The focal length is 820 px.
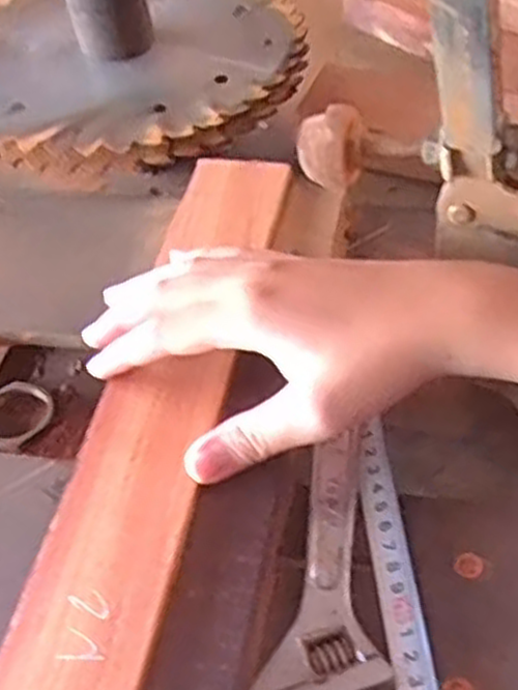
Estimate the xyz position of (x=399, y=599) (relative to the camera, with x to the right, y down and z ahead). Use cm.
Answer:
(5.6, 10.1, 31.4)

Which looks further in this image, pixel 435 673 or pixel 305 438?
pixel 305 438

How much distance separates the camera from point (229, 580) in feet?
1.006

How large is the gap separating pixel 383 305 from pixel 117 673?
0.171m

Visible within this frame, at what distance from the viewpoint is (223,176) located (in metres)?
0.472

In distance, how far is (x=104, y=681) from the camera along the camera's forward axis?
28.1 centimetres

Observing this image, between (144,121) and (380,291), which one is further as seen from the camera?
(144,121)

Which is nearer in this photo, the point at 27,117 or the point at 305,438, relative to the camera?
the point at 305,438

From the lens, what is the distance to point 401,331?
32.1 centimetres

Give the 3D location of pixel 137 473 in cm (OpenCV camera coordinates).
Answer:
(-4.9, 5.4, 34.1)

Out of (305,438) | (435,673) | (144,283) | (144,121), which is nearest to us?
(435,673)

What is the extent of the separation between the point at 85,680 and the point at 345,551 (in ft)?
0.363

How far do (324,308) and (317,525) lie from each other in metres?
0.091

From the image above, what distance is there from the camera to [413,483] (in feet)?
1.390

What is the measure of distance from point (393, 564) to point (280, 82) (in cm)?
33.0

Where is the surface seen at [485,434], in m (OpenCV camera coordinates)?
(0.123, 0.048, 0.434)

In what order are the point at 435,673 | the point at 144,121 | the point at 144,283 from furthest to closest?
the point at 144,121
the point at 144,283
the point at 435,673

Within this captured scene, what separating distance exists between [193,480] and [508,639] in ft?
0.461

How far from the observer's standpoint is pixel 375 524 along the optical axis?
0.342 meters

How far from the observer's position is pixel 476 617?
0.307m

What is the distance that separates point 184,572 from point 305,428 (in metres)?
0.072

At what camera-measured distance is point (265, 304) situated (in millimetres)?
334

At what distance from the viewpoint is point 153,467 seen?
343mm
